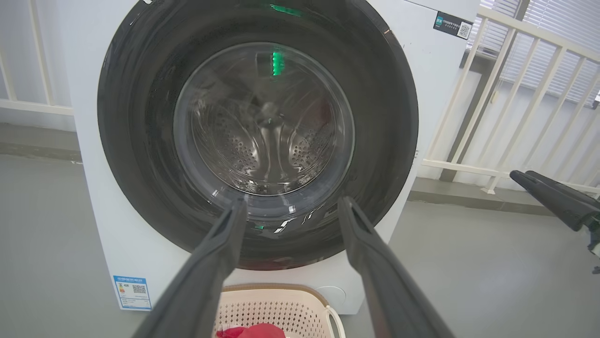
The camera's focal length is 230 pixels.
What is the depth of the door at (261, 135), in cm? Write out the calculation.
True span ≈ 48.4 cm
Opposite edges: (100, 135), (415, 135)
Span in the image = 415 − 100 = 315 px
Depth = focal length × true span ÷ span in the image = 230 × 48.4 ÷ 315 = 35.3 cm
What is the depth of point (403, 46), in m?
0.355
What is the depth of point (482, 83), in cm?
145.9
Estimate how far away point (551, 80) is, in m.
1.364
